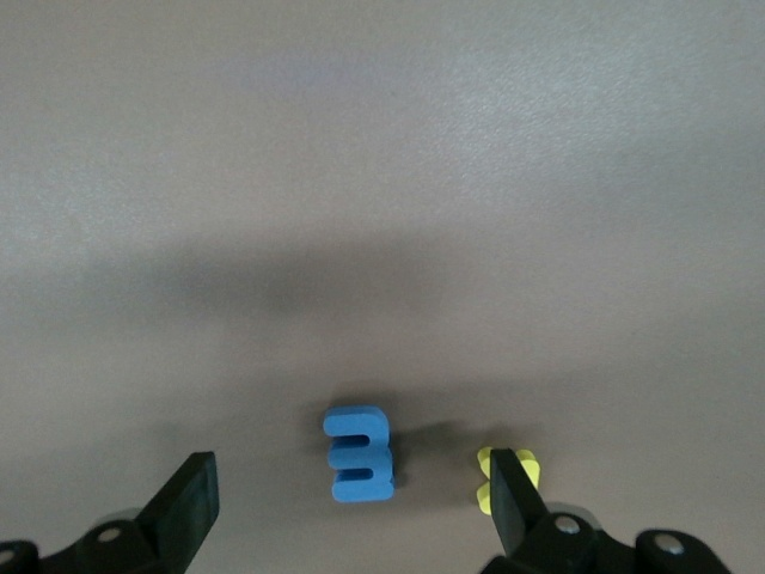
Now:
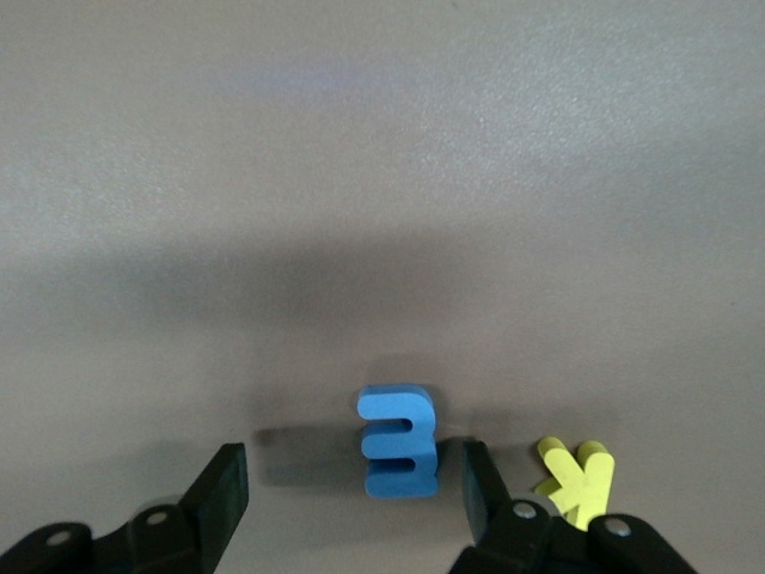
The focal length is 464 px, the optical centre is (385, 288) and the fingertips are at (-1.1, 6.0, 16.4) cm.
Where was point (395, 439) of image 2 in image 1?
[355, 452]
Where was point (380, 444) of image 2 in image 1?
[343, 456]
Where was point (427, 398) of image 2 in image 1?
[382, 417]
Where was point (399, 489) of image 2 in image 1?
[361, 494]
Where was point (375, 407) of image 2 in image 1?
[338, 426]
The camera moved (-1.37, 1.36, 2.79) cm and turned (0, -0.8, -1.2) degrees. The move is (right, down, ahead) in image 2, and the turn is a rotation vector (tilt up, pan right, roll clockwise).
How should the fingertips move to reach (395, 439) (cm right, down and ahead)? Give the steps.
In image 1: (355, 452)
Lens distortion: small
With the camera's turn undone = (355, 452) rotated by (0, 0.8, 1.2) degrees = (358, 451)
Shift in x = 358 - 395 = -37 px
Pixels from centre = 358 - 385 = -27 px
Depth = (focal length * move right - pixels from centre * move ahead) / shift = (464 * (-1.37) - (-27) * 2.79) / (-37) = (-635.68 - (-75.33)) / (-37) = -560.35 / (-37) = 15.1 cm
Right of the camera = (x - centre x) * depth / focal length = (395 - 385) * 15.1 / 464 = 0.3 cm
Down from the camera = (y - centre y) * depth / focal length = (439 - 288) * 15.1 / 464 = 4.9 cm
Offset = (right, down, depth) - fingertips = (0.3, 4.9, 15.1) - (-1.1, 6.0, 16.4) = (1.4, -1.1, -1.3) cm
Between the fingers? maybe
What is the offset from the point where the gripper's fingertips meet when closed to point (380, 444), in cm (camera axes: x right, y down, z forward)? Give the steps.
In image 1: (343, 456)
Lens distortion: small
With the camera's turn undone = (343, 456) rotated by (0, 0.8, 1.2) degrees = (346, 455)
Shift in x = 346 - 380 = -34 px
Pixels from centre = 346 - 385 = -39 px
Depth = (focal length * move right - pixels from centre * move ahead) / shift = (464 * (-1.37) - (-39) * 2.79) / (-34) = (-635.68 - (-108.81)) / (-34) = -526.87 / (-34) = 15.5 cm
Right of the camera = (x - centre x) * depth / focal length = (380 - 385) * 15.5 / 464 = -0.2 cm
Down from the camera = (y - centre y) * depth / focal length = (444 - 288) * 15.5 / 464 = 5.2 cm
Offset = (right, down, depth) - fingertips = (-0.2, 5.2, 15.5) - (-1.1, 6.0, 16.4) = (0.9, -0.8, -0.9) cm
Between the fingers? yes
